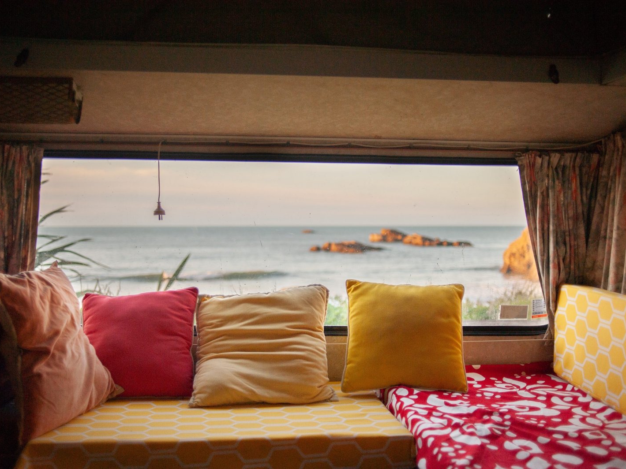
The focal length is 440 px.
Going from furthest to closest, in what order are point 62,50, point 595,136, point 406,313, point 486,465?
point 595,136
point 406,313
point 62,50
point 486,465

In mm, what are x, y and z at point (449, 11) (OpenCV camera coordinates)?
(643, -1054, 2114)

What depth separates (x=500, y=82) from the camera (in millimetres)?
2089

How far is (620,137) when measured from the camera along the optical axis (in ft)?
8.59

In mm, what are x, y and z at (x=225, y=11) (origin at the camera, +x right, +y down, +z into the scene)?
(-396, -1009, 1992)

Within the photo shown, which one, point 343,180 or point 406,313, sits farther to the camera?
point 343,180

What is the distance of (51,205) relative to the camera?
2.77m

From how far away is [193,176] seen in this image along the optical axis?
2879mm

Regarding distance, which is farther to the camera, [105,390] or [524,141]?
[524,141]

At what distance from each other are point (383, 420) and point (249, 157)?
1661 millimetres

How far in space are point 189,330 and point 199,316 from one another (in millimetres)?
92

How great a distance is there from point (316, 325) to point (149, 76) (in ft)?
4.79

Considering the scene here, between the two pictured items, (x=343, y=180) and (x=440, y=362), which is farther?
(x=343, y=180)

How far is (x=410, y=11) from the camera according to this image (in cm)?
209

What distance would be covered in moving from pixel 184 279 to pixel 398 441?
176 cm

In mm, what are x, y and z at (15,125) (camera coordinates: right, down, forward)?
(-1679, -614, 2452)

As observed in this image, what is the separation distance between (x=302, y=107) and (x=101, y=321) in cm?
149

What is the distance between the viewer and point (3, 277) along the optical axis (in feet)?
5.69

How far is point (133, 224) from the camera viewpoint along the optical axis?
3.18 metres

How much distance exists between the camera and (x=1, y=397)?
74.2 inches

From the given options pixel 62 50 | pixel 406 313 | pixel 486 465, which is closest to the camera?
pixel 486 465

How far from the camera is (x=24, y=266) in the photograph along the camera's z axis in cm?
245

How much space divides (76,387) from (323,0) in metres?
2.02
